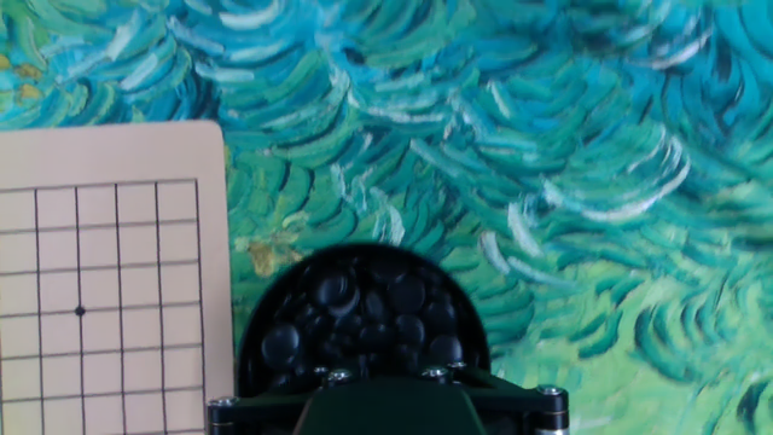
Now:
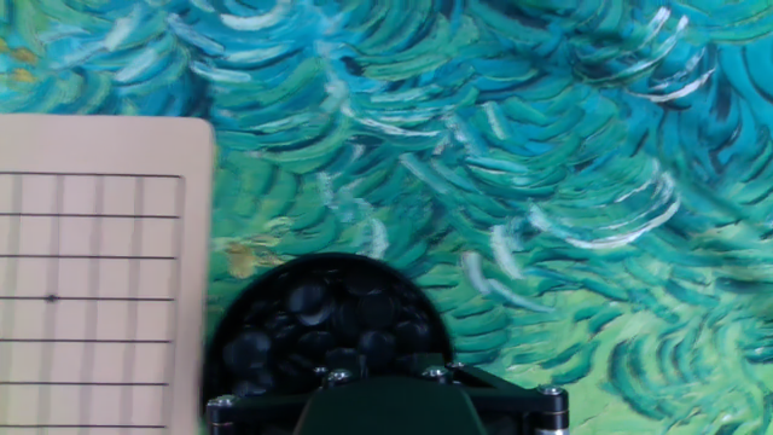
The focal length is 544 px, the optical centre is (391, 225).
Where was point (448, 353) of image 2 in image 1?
[477, 332]
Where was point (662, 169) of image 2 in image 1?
[669, 134]
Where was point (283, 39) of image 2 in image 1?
[283, 34]
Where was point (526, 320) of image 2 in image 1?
[548, 295]
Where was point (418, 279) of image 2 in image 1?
[440, 263]
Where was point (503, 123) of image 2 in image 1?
[508, 102]
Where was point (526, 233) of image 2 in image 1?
[540, 209]
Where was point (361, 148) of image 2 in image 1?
[370, 137]
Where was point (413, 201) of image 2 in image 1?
[427, 186]
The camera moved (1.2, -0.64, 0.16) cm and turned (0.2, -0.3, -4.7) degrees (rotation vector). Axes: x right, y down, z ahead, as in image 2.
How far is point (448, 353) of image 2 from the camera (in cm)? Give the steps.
Match in image 1: (477, 332)
Lens distortion: small
With the camera's turn undone = (477, 332) rotated by (-0.2, 0.3, 4.7) degrees = (471, 341)
Shift in x = 471 − 448 = 23 px
Pixels from centre = 471 − 391 = 80 px
Depth = (focal length × move right − pixels from centre × move ahead) ÷ shift = (544 × 1.2 − 80 × 0.16) ÷ 23 = (652.8 − 12.8) ÷ 23 = 640 ÷ 23 = 27.8 cm
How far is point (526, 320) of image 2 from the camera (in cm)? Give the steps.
Match in image 1: (548, 295)
Lens distortion: small
With the camera's turn undone = (548, 295) rotated by (-0.2, 0.3, 4.7) degrees = (545, 310)
Shift in x = 545 − 526 = 19 px
Pixels from centre = 545 − 391 = 154 px
Depth = (focal length × move right − pixels from centre × move ahead) ÷ shift = (544 × 1.2 − 154 × 0.16) ÷ 19 = (652.8 − 24.64) ÷ 19 = 628.16 ÷ 19 = 33.1 cm
